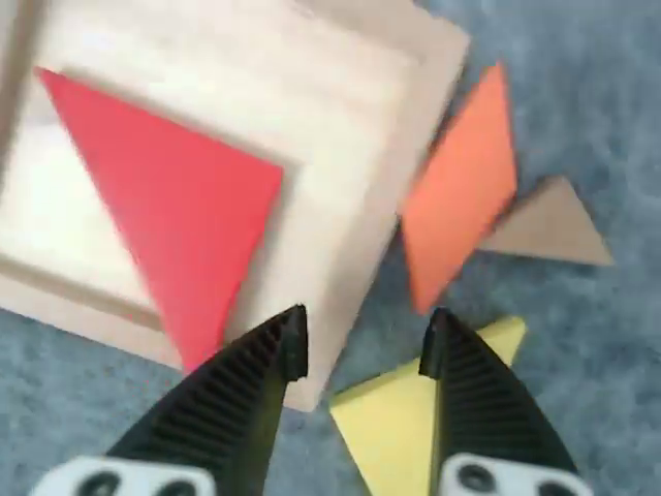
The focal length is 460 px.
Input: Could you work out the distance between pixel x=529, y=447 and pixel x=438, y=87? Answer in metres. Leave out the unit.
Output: 0.10
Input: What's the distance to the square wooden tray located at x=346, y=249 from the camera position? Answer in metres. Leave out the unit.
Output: 0.15
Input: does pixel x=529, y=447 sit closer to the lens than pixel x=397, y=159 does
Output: Yes
